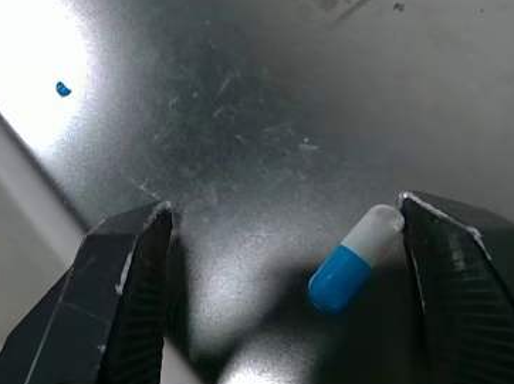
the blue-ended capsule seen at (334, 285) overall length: 0.02 m
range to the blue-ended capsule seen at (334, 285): 0.10 m
